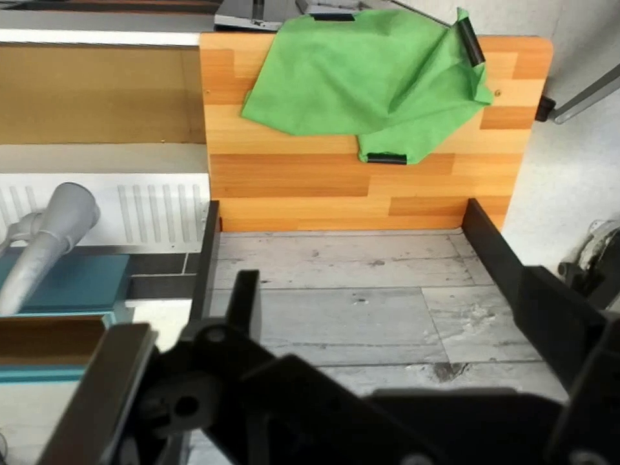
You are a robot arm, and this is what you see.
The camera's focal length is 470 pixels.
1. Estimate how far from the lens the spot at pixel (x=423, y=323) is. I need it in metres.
approximately 0.489 metres
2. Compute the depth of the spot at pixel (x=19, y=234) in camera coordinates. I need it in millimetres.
approximately 550 millimetres
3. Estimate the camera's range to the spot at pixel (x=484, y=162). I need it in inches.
approximately 23.9 inches
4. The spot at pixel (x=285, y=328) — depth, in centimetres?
approximately 47.6 centimetres
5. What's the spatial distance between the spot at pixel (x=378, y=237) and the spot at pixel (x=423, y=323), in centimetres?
approximately 16.3 centimetres
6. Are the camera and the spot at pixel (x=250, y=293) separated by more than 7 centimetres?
yes
